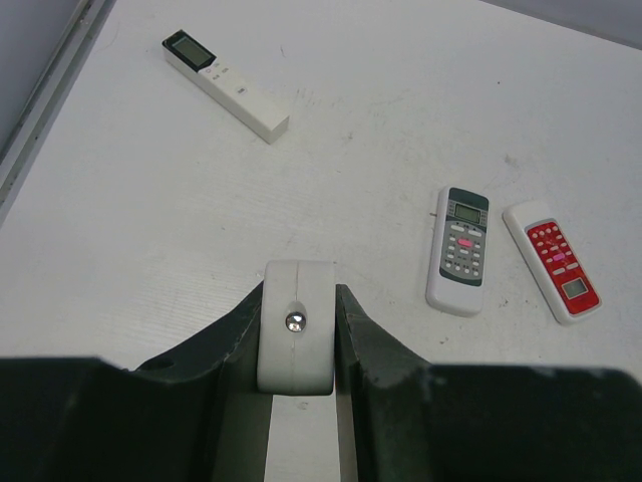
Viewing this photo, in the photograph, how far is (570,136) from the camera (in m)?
0.49

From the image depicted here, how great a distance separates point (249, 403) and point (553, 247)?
0.41m

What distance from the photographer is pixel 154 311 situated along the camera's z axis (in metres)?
0.34

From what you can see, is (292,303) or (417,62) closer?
(292,303)

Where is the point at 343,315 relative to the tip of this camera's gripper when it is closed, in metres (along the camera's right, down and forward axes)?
(0.012, 0.002, -0.042)

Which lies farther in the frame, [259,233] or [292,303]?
[259,233]

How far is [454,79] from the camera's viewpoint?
49.0 centimetres

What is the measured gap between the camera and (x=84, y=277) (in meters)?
0.34

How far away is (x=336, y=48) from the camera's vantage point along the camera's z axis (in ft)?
1.55

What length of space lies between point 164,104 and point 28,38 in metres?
0.16

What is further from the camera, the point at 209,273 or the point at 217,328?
the point at 209,273

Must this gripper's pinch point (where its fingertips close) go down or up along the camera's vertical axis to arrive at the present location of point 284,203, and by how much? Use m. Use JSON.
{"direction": "up", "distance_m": 0.059}

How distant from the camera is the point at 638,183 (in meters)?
0.48

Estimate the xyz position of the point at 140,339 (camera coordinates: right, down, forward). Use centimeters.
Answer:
(-14.8, 7.9, 32.7)

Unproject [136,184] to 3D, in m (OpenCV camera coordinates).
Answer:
(-0.173, -0.058, 0.372)

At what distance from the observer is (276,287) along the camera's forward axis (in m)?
0.11

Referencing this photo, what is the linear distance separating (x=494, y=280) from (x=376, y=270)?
126mm

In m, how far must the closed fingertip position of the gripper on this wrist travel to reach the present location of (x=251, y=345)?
0.06

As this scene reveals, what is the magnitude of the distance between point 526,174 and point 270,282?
0.44m

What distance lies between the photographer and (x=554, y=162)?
473 mm

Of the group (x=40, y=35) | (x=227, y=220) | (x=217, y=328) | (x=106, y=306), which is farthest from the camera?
(x=40, y=35)

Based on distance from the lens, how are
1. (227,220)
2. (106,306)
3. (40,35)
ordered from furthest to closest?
(40,35) > (227,220) > (106,306)

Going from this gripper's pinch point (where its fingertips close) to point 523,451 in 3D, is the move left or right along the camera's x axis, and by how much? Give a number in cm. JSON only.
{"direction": "right", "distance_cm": 2.1}

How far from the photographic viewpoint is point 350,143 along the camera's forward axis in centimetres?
43.0

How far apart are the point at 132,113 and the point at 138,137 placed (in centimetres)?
2.8

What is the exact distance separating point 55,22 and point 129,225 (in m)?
0.27

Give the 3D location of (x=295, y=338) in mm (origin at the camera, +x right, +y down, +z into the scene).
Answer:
(-6, 24, 103)
